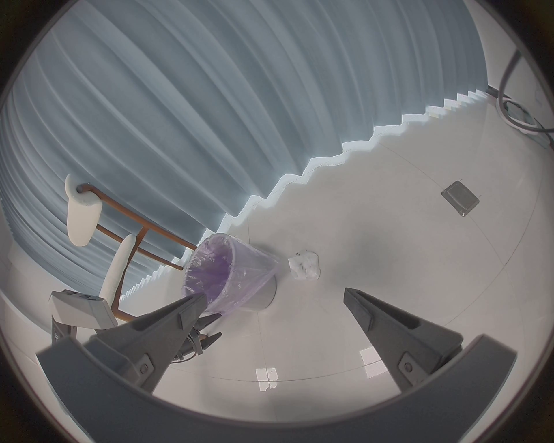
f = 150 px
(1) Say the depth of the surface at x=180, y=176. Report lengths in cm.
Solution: 66 cm
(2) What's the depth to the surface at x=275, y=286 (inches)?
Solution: 20 in
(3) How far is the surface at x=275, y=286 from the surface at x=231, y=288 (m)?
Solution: 0.23 m
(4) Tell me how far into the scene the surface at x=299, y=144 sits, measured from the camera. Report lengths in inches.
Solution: 26 in
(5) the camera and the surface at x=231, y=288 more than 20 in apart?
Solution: nope
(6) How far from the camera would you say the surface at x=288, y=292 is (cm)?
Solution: 47 cm
